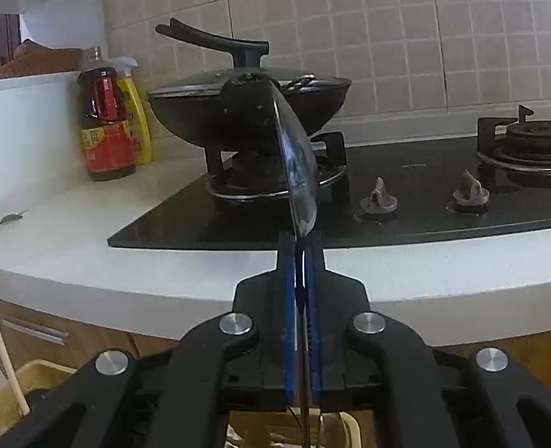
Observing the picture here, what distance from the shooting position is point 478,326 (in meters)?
0.264

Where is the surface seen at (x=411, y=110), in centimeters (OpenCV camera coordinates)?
(28.6, -23.2, 76.3)

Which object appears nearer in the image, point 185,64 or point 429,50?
point 429,50

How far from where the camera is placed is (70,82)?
0.771 metres

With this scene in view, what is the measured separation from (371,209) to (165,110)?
0.311m

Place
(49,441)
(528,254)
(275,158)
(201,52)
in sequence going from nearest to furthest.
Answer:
(49,441)
(528,254)
(275,158)
(201,52)

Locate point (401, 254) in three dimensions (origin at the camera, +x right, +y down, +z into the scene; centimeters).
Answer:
(10.9, 2.9, 33.2)

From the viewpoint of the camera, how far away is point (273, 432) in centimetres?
15.2

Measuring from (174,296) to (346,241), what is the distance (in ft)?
0.535

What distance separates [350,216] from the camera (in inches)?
16.52

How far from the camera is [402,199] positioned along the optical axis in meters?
0.433

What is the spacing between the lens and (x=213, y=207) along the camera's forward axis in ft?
1.713

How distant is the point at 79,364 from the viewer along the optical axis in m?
0.445

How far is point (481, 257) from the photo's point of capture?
29.5 cm

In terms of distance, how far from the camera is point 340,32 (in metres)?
0.737

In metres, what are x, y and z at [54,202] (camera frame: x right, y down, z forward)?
(-0.429, -0.025, 0.680)

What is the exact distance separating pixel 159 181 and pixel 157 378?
687 mm

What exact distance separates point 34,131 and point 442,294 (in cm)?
77.8

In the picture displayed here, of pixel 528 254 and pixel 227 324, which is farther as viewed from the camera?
pixel 528 254

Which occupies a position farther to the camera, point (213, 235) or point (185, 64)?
point (185, 64)

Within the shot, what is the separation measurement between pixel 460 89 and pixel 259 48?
0.446m

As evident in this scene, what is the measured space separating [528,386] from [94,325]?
42.5cm

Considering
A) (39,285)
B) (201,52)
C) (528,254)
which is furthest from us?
(201,52)
